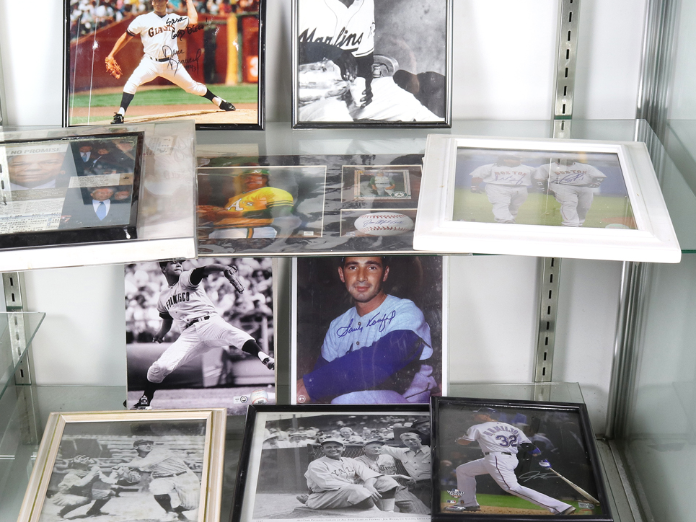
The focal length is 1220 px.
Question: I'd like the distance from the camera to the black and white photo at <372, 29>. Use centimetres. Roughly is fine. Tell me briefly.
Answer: Close to 168 cm.

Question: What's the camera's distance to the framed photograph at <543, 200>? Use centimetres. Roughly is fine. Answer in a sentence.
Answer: It's roughly 150 cm from the lens.

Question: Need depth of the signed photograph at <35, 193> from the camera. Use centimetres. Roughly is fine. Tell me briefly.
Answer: Estimated at 147 cm.

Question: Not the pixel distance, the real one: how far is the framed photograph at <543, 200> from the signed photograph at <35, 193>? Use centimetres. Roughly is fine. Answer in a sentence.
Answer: My estimate is 62 cm.

